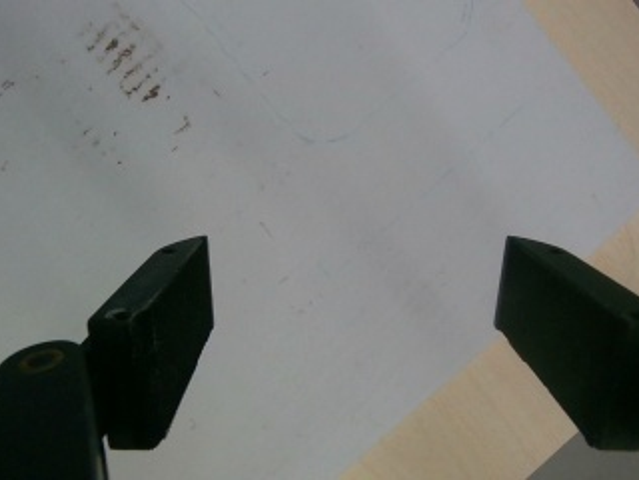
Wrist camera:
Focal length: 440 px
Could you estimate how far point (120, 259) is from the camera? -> 0.317 m.
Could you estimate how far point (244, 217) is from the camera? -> 0.323 m.
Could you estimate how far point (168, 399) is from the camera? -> 0.079 m.
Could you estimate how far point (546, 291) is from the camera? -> 0.087 m.
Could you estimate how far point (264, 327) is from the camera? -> 0.326 m.
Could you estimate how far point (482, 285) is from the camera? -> 0.338 m.
